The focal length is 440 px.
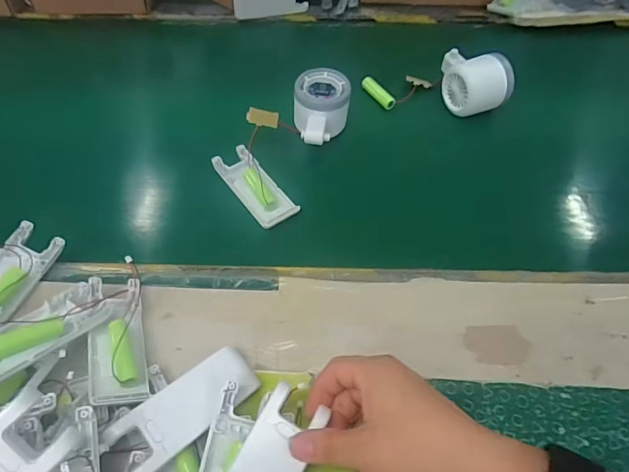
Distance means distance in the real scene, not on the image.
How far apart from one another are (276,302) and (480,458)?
0.192m

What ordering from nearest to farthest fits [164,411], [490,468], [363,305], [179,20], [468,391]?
[490,468] < [164,411] < [468,391] < [363,305] < [179,20]

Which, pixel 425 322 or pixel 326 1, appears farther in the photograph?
pixel 326 1

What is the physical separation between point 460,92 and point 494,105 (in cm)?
4.5

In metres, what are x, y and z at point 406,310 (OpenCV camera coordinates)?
(0.074, 0.060, 0.364)

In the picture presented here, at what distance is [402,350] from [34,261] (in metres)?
0.306

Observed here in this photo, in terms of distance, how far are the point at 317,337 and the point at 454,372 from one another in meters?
0.104

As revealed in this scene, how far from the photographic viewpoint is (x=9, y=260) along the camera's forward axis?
358mm

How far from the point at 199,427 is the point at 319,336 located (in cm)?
11.1

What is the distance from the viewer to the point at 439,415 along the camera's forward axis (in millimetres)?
223

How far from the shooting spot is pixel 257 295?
36.3 cm

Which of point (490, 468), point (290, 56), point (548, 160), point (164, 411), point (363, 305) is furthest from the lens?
point (548, 160)

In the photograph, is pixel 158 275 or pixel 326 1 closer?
pixel 158 275

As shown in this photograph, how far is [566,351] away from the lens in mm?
352

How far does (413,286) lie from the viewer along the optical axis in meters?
0.379

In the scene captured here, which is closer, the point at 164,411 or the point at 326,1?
the point at 164,411

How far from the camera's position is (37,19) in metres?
0.614

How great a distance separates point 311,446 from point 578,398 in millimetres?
207

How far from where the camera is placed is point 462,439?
0.214 meters

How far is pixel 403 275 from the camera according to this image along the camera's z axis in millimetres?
389

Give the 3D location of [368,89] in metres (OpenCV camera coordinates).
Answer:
(0.064, -0.176, 0.537)

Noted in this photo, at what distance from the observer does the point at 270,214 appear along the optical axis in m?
0.427

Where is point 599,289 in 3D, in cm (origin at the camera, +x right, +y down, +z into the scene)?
(23.9, 4.5, 39.0)
